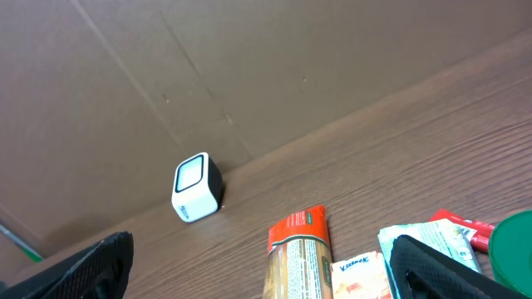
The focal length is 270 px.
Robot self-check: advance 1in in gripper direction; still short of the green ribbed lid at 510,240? yes
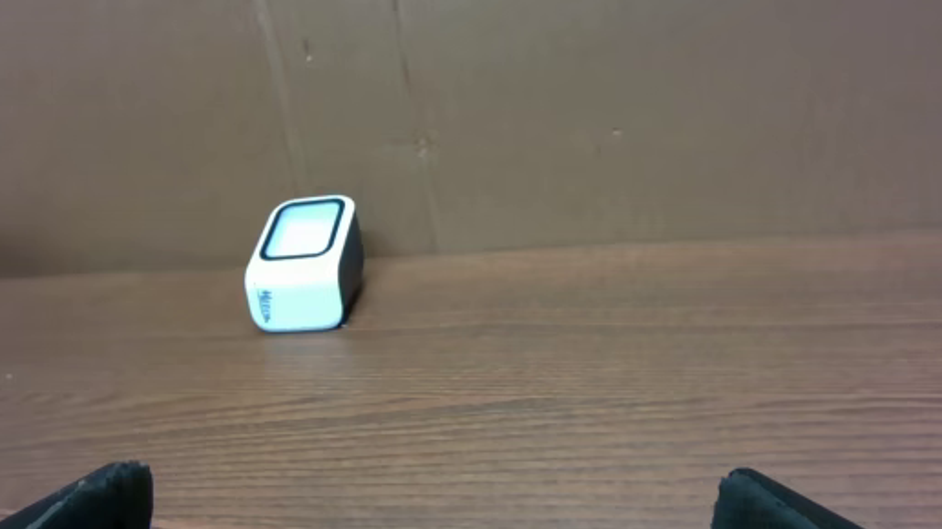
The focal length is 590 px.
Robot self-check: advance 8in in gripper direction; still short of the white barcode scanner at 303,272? yes
